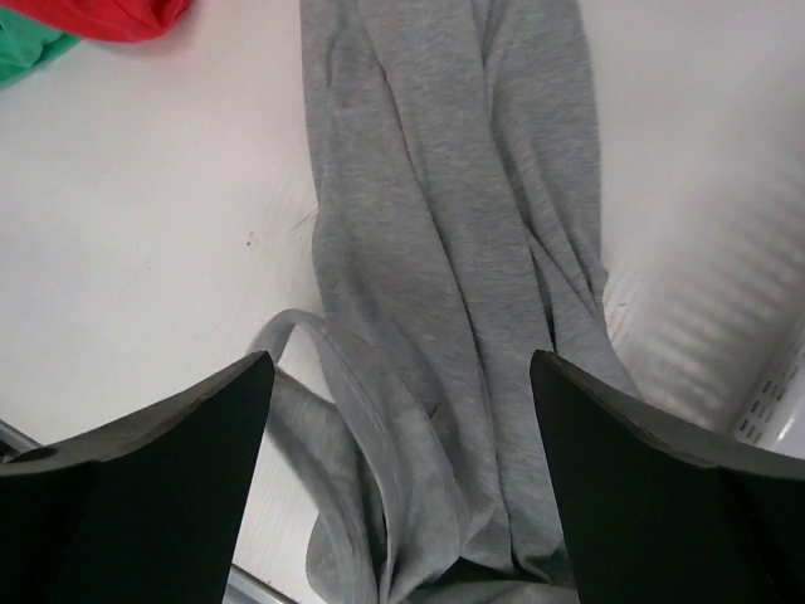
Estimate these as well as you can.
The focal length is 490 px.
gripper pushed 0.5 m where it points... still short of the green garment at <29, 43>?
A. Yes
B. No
B
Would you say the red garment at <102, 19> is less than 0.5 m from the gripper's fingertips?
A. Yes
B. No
A
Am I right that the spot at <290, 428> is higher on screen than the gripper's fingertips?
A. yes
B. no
B
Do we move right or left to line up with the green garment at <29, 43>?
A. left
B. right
A
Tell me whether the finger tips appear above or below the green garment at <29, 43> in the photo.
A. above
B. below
B
